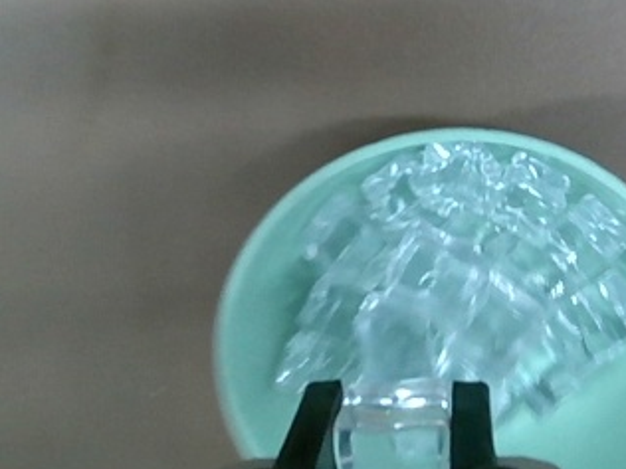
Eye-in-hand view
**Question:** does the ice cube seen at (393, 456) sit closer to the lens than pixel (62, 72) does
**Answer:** Yes

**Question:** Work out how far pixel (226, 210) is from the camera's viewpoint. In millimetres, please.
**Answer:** 266 mm

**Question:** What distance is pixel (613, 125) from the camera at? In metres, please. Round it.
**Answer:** 0.23 m

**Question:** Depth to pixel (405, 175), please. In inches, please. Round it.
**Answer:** 8 in

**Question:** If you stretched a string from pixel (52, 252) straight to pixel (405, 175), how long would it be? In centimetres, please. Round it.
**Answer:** 14 cm

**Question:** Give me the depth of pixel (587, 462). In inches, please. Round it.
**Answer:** 9 in

